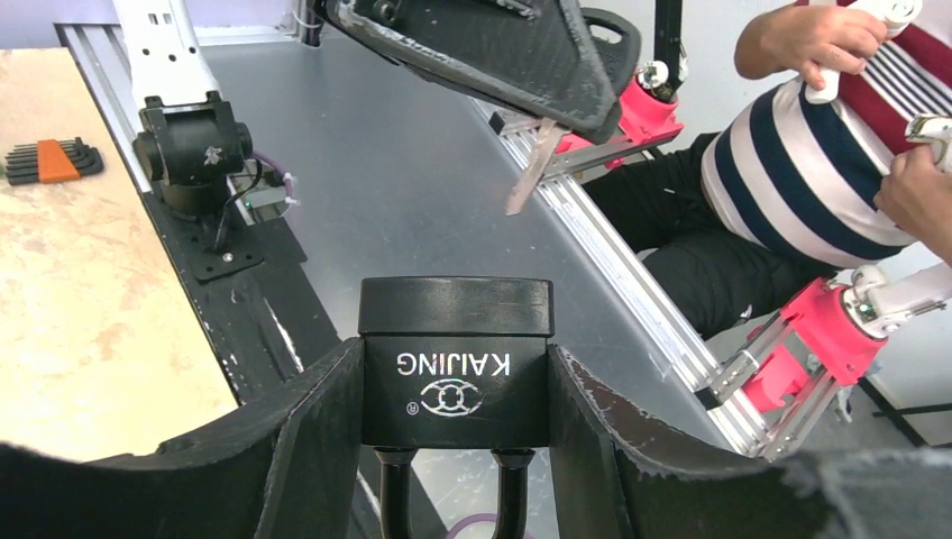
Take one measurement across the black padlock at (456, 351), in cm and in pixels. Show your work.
Physical span ≈ 4.6 cm
Endpoints: (456, 277), (456, 448)
Span in the image = 448 - 277 = 171 px
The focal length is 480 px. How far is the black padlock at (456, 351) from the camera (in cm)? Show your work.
Distance = focal length × physical span / span in the image = 480 × 4.6 / 171 = 12.9 cm
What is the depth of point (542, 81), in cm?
13.3
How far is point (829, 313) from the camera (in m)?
0.779
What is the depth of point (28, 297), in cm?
43.1
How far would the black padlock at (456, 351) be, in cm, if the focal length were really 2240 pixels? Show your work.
Distance = focal length × physical span / span in the image = 2240 × 4.6 / 171 = 60.3 cm
